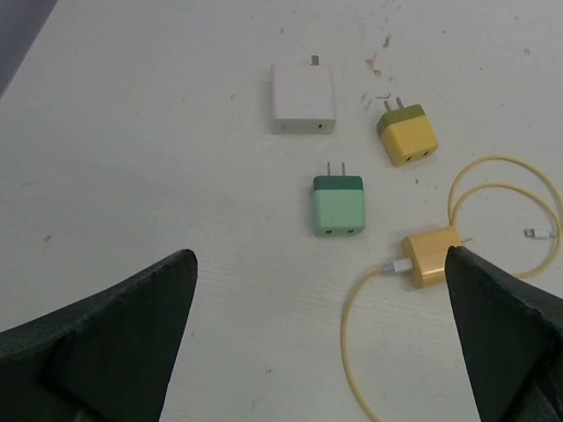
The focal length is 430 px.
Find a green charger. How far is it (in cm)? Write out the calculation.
Pixel: (337, 196)
Edges: (338, 176), (338, 234)
Size in pixels = 234 - 176 = 58 px
Real size ≈ 4.7 cm
Distance = focal length · real size / size in pixels = 430 · 4.7 / 58 = 34.8 cm
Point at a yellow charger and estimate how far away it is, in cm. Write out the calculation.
Pixel: (406, 131)
Edges: (395, 110), (418, 160)
Size in pixels = √((418 - 395)² + (160 - 110)²) = 55 px
Real size ≈ 4.9 cm
Distance = focal length · real size / size in pixels = 430 · 4.9 / 55 = 38.3 cm
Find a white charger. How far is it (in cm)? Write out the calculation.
Pixel: (302, 108)
Edges: (303, 64), (303, 133)
Size in pixels = 133 - 64 = 69 px
Real size ≈ 6.3 cm
Distance = focal length · real size / size in pixels = 430 · 6.3 / 69 = 39.3 cm
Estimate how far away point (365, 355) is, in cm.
33.0
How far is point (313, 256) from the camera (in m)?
0.350
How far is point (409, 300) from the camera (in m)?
0.351
